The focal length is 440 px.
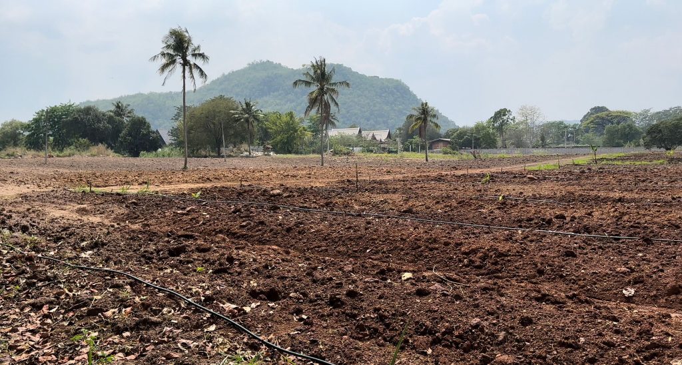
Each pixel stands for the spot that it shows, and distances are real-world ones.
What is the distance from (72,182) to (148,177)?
126 inches

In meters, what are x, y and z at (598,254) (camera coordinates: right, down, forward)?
(3.30, 0.92, 5.65)

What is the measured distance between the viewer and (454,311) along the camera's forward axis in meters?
4.01

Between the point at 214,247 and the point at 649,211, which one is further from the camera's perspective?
the point at 649,211

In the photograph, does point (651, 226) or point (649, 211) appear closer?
point (651, 226)

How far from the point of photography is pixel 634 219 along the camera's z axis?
7504mm

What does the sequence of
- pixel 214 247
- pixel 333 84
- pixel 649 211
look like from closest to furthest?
1. pixel 214 247
2. pixel 649 211
3. pixel 333 84

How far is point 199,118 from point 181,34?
28.3 m

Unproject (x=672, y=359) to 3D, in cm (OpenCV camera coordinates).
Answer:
(242, 129, 322)

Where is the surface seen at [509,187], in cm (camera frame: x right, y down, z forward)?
(500, 14, 1309)

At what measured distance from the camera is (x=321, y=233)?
7023 mm

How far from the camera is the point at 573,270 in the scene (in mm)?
5141

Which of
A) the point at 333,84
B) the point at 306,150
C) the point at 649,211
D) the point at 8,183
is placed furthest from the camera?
the point at 306,150

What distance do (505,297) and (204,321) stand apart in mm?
2879

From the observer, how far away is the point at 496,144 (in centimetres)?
7544

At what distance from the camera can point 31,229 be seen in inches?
291

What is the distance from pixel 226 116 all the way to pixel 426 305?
51270mm

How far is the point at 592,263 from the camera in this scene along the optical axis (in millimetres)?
5332

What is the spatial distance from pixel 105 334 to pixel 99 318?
37 cm

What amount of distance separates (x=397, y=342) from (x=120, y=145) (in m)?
58.6

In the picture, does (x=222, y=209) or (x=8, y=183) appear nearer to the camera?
(x=222, y=209)

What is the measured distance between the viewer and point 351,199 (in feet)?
35.1

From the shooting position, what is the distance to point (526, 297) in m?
4.37
